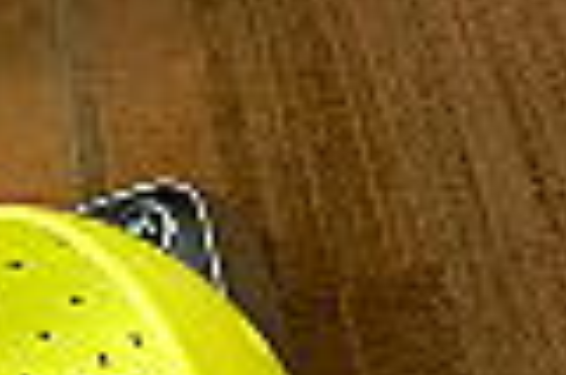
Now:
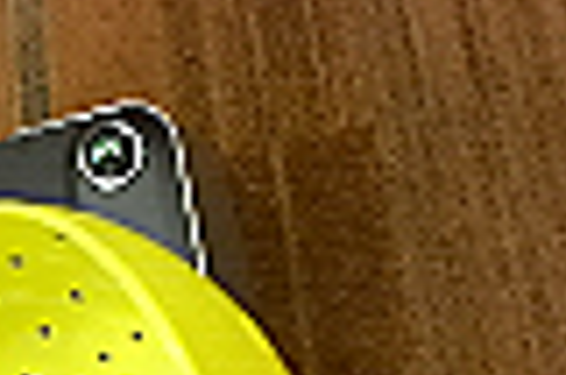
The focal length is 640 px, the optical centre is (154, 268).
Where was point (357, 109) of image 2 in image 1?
[423, 248]
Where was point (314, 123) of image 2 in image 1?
[379, 264]
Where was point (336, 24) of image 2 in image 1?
[394, 161]
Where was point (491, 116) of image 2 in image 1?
out of view
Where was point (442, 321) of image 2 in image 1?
out of view
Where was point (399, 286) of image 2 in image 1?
out of view
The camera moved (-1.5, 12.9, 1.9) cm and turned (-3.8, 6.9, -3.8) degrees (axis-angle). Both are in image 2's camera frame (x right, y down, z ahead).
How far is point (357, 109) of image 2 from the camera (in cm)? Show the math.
Match in image 1: (423, 248)
Lens distortion: small
Without the rotation = (423, 248) rotated by (3.8, -6.9, 3.8) degrees = (339, 222)
Parallax in y = 222 − 109 = 113 px
Pixels from centre = 222 − 268 = -46 px
Depth = (focal length × move down − pixels from centre × move ahead) / parallax = (640 × 12.9 − (-46) × 1.9) / 113 = (8256 − (-87.4)) / 113 = 8343.4 / 113 = 73.8 cm
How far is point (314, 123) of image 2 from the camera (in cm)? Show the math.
Match in image 1: (379, 264)
Lens distortion: small
Without the rotation = (379, 264) rotated by (3.8, -6.9, 3.8) degrees = (297, 234)
Parallax in y = 234 − 123 = 111 px
Pixels from centre = 234 − 268 = -34 px
Depth = (focal length × move down − pixels from centre × move ahead) / parallax = (640 × 12.9 − (-34) × 1.9) / 111 = (8256 − (-64.6)) / 111 = 8320.6 / 111 = 75.0 cm
